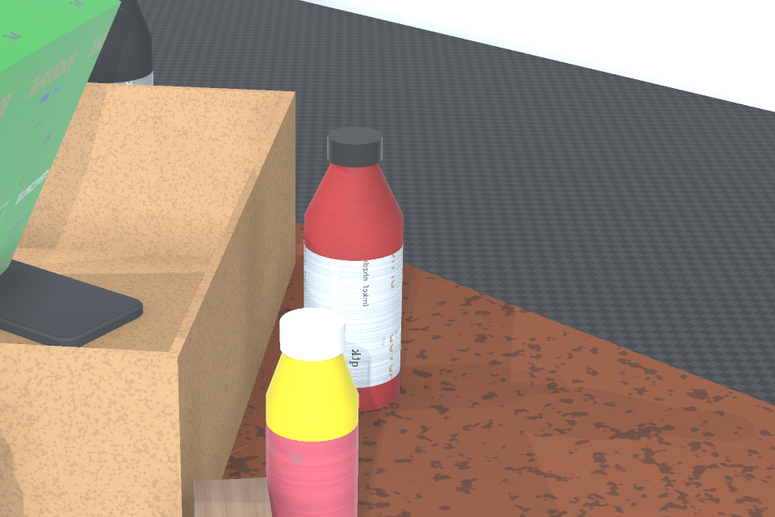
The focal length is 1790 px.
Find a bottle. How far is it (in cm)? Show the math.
Location: (358, 261)
Opposite edges: (303, 268), (402, 270)
Size in the image = √((402 − 303)² + (270 − 268)²) = 99 px
Physical size ≈ 5.4 cm
Distance from the camera = focal length × physical size / size in the image = 1790 × 5.4 / 99 = 97.6 cm
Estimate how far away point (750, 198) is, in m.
3.74
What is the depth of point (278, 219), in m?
1.10
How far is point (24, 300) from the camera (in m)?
1.11
